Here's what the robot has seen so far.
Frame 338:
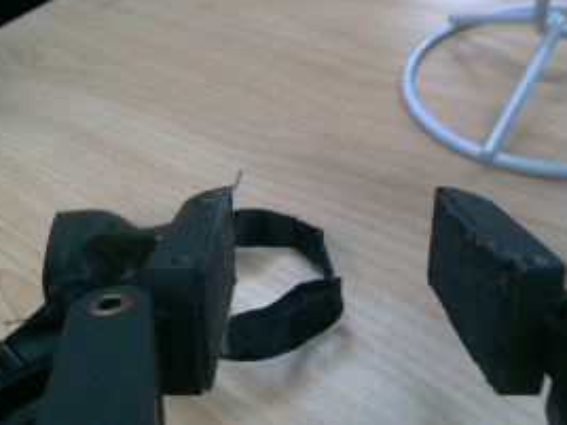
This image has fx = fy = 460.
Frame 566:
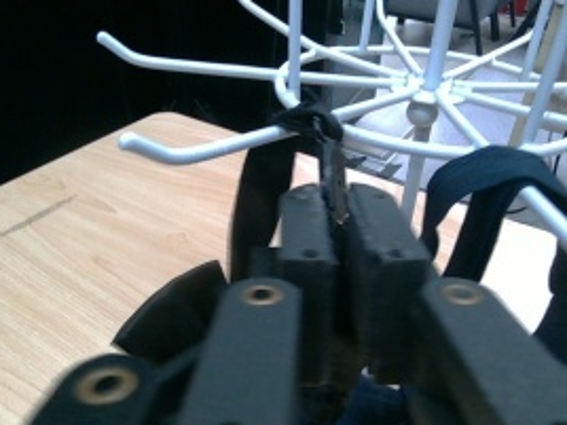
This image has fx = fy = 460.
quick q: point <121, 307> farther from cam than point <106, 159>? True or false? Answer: False
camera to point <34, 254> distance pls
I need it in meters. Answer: 0.379
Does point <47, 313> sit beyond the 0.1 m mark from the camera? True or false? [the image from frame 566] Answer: True
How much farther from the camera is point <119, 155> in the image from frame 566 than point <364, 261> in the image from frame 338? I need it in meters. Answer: 0.348
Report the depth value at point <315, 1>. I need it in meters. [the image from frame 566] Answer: 1.286
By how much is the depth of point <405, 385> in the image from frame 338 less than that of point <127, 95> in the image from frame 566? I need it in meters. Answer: 1.193
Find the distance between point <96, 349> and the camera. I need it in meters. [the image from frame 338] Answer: 0.060
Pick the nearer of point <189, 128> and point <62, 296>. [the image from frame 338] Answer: point <62, 296>
